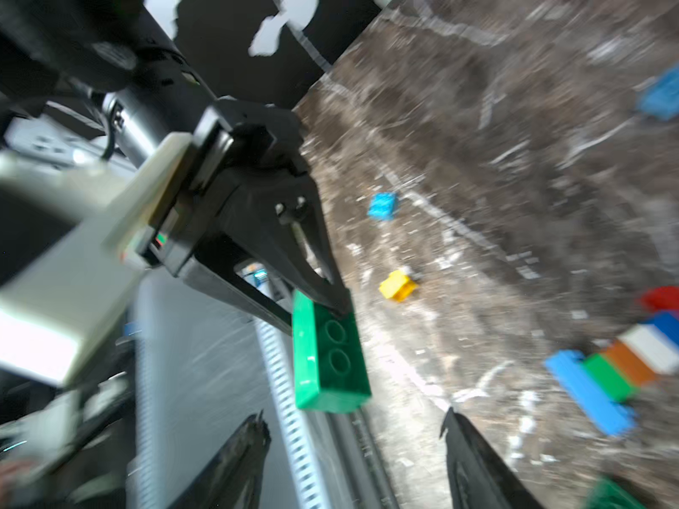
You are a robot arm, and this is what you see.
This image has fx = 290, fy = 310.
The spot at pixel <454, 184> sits 15.1 in from the camera.
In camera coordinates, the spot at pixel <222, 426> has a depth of 19.0 in.
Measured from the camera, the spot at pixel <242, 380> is 19.2 in away.
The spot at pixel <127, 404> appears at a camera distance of 25.8 in.
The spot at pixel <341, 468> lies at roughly 13.9 in from the camera.
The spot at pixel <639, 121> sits 11.3 in from the camera.
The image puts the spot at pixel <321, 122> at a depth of 22.8 in.
